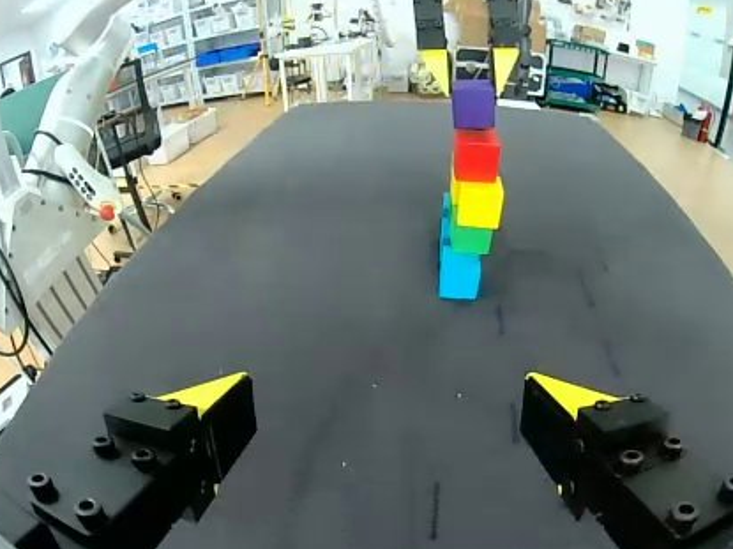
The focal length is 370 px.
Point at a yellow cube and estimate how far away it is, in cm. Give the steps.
Pixel: (479, 200)
Edge pixels: (451, 198), (502, 204)
Size in pixels = √((502 − 451)² + (204 − 198)²) = 51 px
Real size ≈ 3.7 cm
Distance = focal length × real size / size in pixels = 370 × 3.7 / 51 = 26.8 cm
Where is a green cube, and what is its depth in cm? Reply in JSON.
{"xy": [474, 242], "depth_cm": 27.3}
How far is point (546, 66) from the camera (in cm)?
355.2
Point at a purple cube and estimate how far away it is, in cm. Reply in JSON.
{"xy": [474, 94], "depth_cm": 24.2}
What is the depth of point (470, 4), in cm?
329.9
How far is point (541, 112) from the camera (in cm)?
74.2
